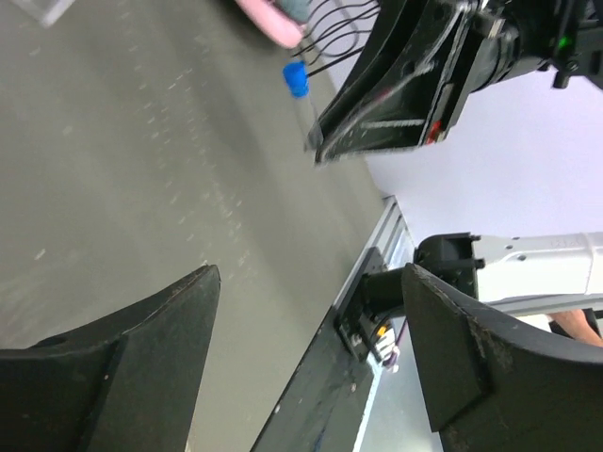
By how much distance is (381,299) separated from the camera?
46.3 cm

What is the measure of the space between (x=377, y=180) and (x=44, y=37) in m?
0.614

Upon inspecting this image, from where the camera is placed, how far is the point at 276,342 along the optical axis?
1.075 feet

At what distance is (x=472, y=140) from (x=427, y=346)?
0.630m

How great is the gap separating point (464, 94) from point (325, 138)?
0.100 meters

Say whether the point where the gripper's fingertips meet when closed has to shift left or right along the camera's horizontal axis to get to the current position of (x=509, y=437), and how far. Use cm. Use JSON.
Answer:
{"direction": "right", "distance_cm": 3.8}

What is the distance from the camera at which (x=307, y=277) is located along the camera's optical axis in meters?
0.403

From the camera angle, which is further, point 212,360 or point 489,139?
point 489,139

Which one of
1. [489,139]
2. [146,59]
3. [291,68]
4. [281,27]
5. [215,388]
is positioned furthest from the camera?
[489,139]

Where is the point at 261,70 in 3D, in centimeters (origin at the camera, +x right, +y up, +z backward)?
(-5.4, 18.8, -43.9)

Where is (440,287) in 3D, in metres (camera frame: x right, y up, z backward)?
(0.042, -0.019, -0.114)

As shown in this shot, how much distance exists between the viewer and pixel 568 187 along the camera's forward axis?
63.2 cm

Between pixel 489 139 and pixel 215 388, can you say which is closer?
pixel 215 388

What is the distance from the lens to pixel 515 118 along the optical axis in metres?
0.616

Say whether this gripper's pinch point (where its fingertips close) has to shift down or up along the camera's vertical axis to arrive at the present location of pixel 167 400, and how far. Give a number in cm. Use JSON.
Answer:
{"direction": "down", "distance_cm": 2.8}

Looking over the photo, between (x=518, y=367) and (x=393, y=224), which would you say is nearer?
(x=518, y=367)

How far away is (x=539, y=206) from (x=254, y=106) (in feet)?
1.815

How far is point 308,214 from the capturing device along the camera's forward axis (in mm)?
442

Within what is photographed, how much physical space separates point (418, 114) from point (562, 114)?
18.94 inches

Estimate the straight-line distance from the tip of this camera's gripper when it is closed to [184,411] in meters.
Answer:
0.066

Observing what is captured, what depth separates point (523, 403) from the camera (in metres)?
0.063

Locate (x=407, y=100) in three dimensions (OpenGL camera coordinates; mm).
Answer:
(71, 89, -258)

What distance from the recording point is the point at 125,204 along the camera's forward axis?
237mm

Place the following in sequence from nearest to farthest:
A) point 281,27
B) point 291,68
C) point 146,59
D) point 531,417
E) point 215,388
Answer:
point 531,417, point 291,68, point 215,388, point 146,59, point 281,27

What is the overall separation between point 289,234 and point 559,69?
27.1 centimetres

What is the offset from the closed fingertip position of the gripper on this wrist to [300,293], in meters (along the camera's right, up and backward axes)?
(-0.007, -0.050, -0.232)

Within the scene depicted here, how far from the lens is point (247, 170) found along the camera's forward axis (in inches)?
14.18
